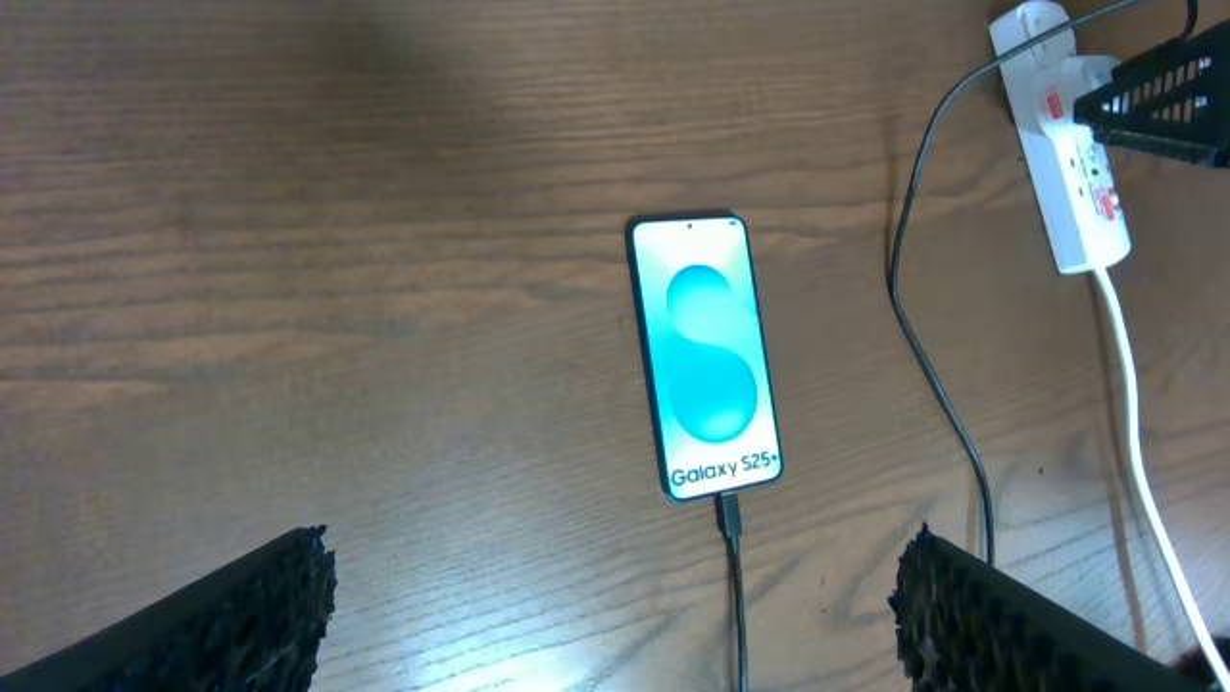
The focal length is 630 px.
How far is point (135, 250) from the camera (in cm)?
27.1
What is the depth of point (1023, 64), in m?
0.46
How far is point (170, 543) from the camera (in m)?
0.26
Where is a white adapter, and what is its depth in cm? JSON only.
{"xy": [1052, 77], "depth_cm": 43.8}
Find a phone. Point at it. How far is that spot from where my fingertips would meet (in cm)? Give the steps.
Where the fingertips would meet: pixel (613, 568), depth: about 9.5 cm
Phone: pixel (688, 248), depth: about 35.9 cm
Forward = object depth - fingertip depth = 35.9 - 9.5 = 26.4 cm
Right of the fingertips: about 4.0 cm
Down from the fingertips: about -9.0 cm
Straight-line distance = sqrt(forward^2 + right^2 + down^2) = sqrt(26.4^2 + 4.0^2 + (-9.0)^2) = 28.2 cm
